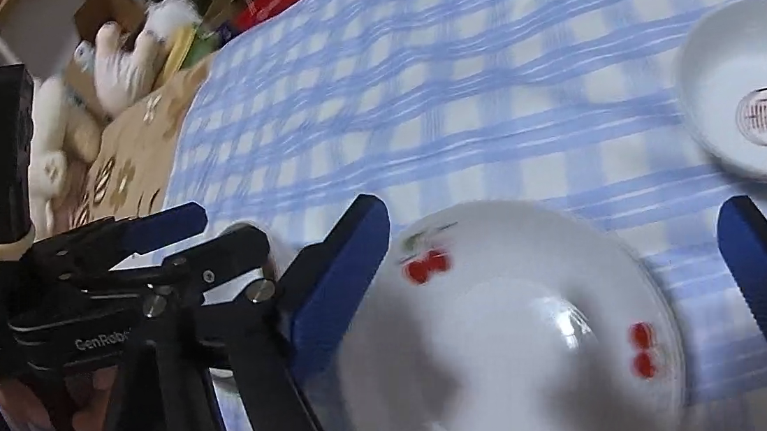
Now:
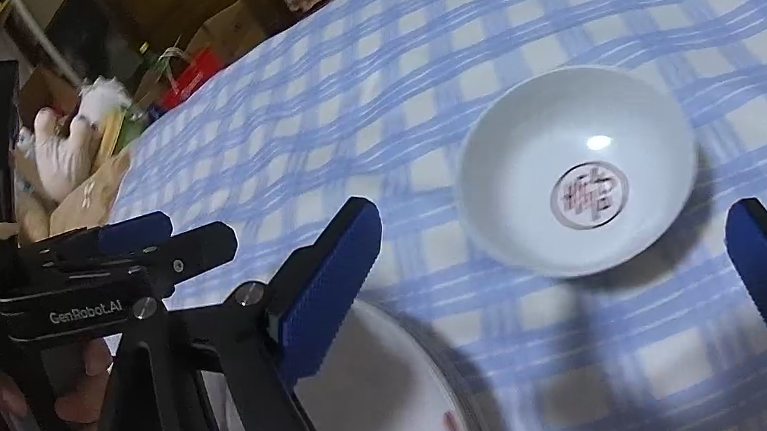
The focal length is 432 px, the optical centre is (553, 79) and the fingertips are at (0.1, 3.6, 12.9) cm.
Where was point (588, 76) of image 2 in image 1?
out of view
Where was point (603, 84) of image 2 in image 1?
out of view
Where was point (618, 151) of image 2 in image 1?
out of view
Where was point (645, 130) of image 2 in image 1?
out of view
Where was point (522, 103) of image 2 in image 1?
[720, 26]
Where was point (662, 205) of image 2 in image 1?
out of view
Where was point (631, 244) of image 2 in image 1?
out of view
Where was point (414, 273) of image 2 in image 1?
[591, 185]
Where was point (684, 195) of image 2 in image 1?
out of view
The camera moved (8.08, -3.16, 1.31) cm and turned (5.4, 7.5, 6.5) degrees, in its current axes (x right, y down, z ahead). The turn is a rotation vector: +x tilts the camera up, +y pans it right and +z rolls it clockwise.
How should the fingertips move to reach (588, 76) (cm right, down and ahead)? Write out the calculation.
Same point in image 1: out of view, so can't triangulate
Depth by eye ≈ 23.3 cm
Right of the camera = (x − centre x) × depth ÷ focal length = (588 − 553) × 23.3 ÷ 432 = 1.9 cm
Down from the camera = (y − centre y) × depth ÷ focal length = (76 − 79) × 23.3 ÷ 432 = -0.2 cm
From the fingertips = (right, down, depth) − fingertips = (1.9, -0.2, 23.3) − (0.1, 3.6, 12.9) = (1.8, -3.8, 10.4) cm
Would the fingertips close on that exact spot? no
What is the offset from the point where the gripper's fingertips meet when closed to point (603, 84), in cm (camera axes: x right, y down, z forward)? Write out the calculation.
Same point in image 1: out of view, so can't triangulate
Depth by eye ≈ 23.1 cm
Right of the camera = (x − centre x) × depth ÷ focal length = (603 − 553) × 23.1 ÷ 432 = 2.7 cm
Down from the camera = (y − centre y) × depth ÷ focal length = (84 − 79) × 23.1 ÷ 432 = 0.3 cm
From the fingertips = (right, down, depth) − fingertips = (2.7, 0.3, 23.1) − (0.1, 3.6, 12.9) = (2.6, -3.3, 10.2) cm
Would the fingertips close on that exact spot? no
